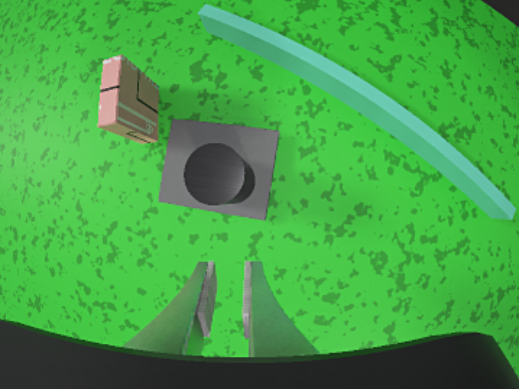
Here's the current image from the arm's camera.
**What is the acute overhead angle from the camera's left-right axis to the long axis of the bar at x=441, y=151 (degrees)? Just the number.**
33

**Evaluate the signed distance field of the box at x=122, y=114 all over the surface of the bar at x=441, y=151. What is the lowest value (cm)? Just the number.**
5.4

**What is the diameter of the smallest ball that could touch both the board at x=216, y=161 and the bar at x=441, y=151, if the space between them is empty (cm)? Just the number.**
4.2

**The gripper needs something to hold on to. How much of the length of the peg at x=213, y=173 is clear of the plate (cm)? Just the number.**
4.8

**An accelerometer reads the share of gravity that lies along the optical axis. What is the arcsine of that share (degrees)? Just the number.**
85

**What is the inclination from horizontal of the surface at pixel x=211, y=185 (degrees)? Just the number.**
0

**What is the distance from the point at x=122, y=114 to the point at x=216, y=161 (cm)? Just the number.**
6.3

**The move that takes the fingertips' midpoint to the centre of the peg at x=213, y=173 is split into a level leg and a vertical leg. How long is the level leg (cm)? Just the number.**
3.9

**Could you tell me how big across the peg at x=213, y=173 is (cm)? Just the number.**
2.8

